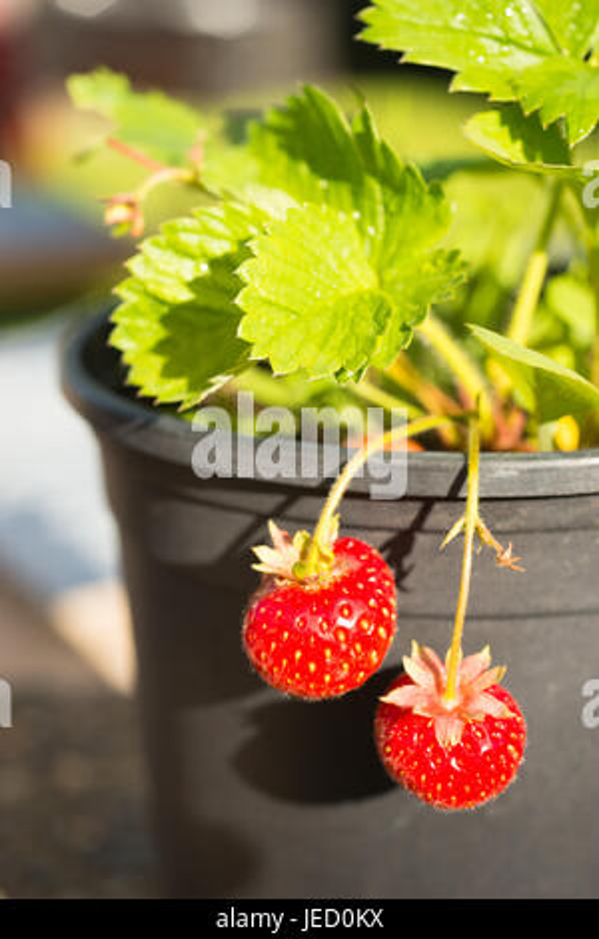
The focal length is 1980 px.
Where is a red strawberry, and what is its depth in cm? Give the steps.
Pixel: (320, 618)
Edges: (288, 692), (354, 538)
Size in the image = √((354 - 288)² + (692 - 538)²) = 168 px
Physical size ≈ 2.9 cm
Distance from the camera = focal length × physical size / size in the image = 1980 × 2.9 / 168 = 34.2 cm
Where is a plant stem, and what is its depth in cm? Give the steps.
Pixel: (466, 556)
Edges: (450, 704), (478, 418)
Size in the image = √((478 - 450)² + (704 - 418)²) = 287 px
Physical size ≈ 5.3 cm
Distance from the camera = focal length × physical size / size in the image = 1980 × 5.3 / 287 = 36.6 cm
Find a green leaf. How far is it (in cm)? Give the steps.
Pixel: (340, 244)
Edges: (330, 98), (346, 378)
Size in the image = √((346 - 330)² + (378 - 98)²) = 280 px
Physical size ≈ 5.4 cm
Distance from the camera = focal length × physical size / size in the image = 1980 × 5.4 / 280 = 38.2 cm
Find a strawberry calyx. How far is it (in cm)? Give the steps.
Pixel: (436, 694)
Edges: (390, 692), (508, 708)
Size in the image = √((508 - 390)² + (708 - 692)²) = 119 px
Physical size ≈ 2.1 cm
Distance from the camera = focal length × physical size / size in the image = 1980 × 2.1 / 119 = 34.9 cm
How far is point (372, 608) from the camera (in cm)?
34.9
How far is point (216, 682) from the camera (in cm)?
42.9
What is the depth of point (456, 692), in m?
0.357
